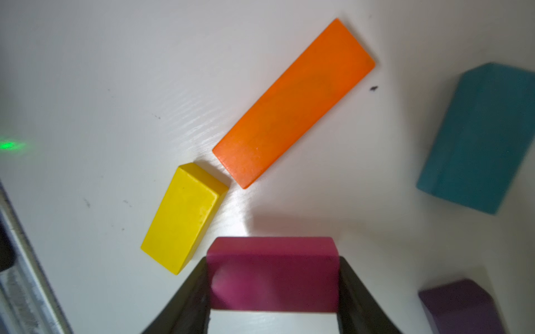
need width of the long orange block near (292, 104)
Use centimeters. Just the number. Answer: 2.7
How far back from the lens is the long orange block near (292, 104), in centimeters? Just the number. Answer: 9.2
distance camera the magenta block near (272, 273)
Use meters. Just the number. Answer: 0.087
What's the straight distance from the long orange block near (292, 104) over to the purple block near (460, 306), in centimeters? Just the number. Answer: 12.3
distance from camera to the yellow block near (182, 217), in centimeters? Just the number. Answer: 10.5
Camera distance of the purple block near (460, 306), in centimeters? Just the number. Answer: 9.1
